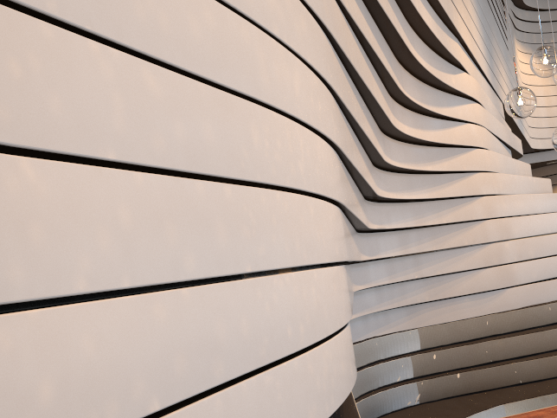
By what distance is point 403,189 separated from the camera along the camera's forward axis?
4987mm

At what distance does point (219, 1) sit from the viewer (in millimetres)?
1574

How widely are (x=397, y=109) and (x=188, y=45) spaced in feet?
10.7

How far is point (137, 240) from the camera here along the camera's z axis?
1110mm

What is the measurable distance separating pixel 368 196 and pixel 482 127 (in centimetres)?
184

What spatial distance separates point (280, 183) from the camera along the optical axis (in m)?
1.69

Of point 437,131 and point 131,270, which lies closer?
point 131,270

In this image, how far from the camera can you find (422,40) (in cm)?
469

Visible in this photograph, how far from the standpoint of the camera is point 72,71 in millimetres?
1043

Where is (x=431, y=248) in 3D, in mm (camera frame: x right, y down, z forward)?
(1089, 284, 5392)

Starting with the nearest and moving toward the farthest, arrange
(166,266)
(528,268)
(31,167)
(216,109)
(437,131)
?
(31,167) < (166,266) < (216,109) < (437,131) < (528,268)

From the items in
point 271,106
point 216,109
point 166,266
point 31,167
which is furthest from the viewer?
point 271,106

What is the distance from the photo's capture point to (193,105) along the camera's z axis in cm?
135

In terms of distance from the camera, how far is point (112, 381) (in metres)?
0.99

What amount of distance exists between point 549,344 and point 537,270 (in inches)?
25.0

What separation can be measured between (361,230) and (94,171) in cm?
373

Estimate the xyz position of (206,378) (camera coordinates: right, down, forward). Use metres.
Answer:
(-0.12, 0.27, 1.22)

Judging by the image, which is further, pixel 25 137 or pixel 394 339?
pixel 394 339

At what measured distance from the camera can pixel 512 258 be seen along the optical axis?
19.1 ft

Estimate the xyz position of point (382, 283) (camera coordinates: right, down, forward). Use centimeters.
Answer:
(70, 50, 510)

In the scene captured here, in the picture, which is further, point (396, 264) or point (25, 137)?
point (396, 264)

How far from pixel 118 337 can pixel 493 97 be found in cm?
669

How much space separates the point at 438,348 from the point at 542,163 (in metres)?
8.89
